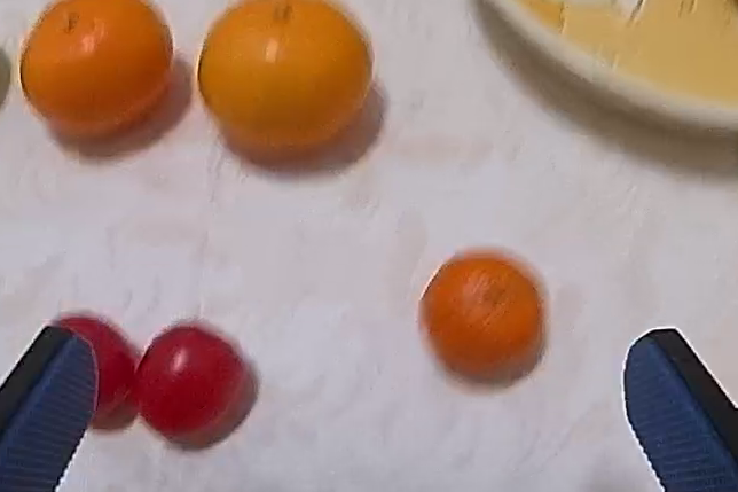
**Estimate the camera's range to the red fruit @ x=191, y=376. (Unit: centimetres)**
Roughly 18.0 centimetres.

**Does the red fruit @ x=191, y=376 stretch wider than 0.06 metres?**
no

